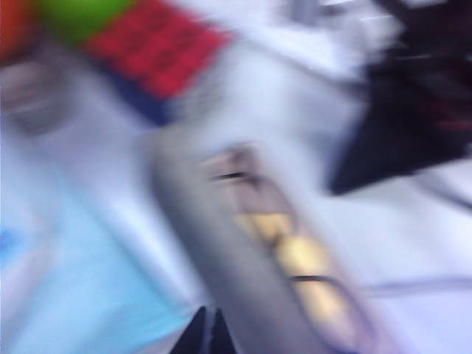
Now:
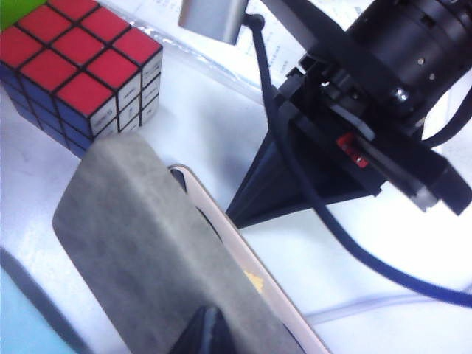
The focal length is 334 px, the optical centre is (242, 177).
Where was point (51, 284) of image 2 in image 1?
[147, 240]
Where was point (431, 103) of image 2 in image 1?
moved
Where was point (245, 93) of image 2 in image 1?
[317, 79]
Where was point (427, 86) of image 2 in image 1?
moved
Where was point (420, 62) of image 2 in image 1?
out of view
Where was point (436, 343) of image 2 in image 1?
out of view
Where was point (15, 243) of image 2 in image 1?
[120, 205]
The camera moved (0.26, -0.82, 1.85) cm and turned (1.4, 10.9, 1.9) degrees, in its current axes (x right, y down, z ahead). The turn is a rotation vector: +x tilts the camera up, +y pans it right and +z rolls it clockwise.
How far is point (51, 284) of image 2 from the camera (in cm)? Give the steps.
Match in image 1: (147, 240)
Lens distortion: small
Without the rotation = (147, 240) rotated by (-1.4, -10.9, -1.9) degrees = (75, 258)
Shift in y = 258 − 284 = -26 px
Pixels from centre = 258 − 177 = 81 px
Depth = (focal length × move down − pixels from centre × move ahead) / shift = (334 × (-0.82) − 81 × 1.85) / (-26) = (-273.88 − 149.85) / (-26) = -423.73 / (-26) = 16.3 cm
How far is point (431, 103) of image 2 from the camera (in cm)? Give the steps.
Match in image 1: it moved, so can't triangulate
Depth by eye ≈ 14.9 cm
